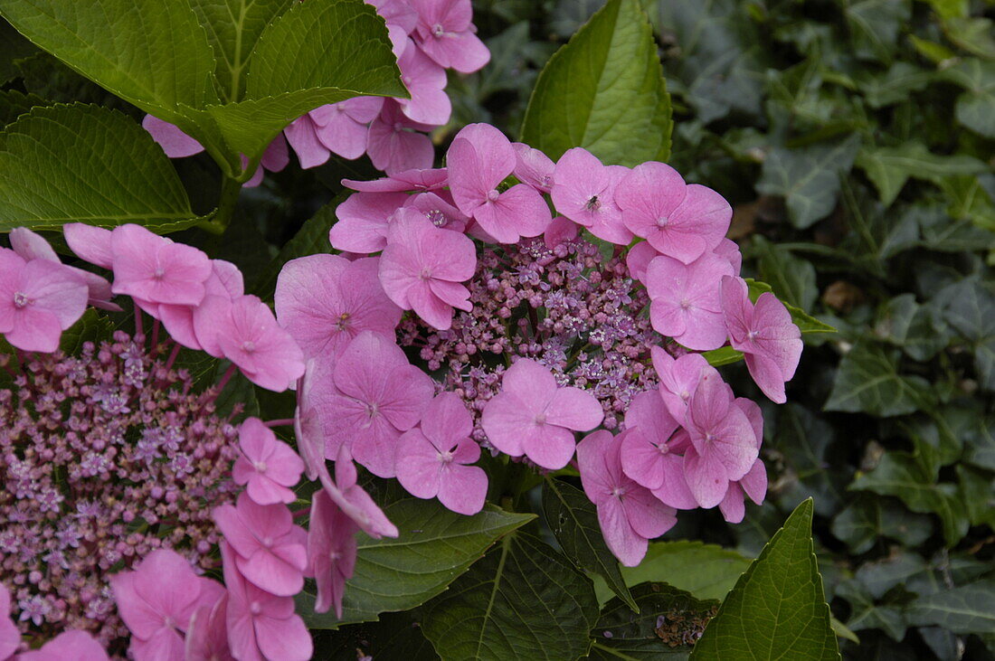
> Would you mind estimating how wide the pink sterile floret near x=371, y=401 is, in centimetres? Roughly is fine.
Approximately 4 cm
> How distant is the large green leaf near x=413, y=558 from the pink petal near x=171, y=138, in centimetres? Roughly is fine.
Approximately 18 cm
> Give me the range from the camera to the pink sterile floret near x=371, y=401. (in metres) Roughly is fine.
Approximately 0.42 m
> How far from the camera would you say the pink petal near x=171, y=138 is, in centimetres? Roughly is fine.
Approximately 49 cm
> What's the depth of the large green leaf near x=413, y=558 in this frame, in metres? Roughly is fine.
Approximately 0.42 m
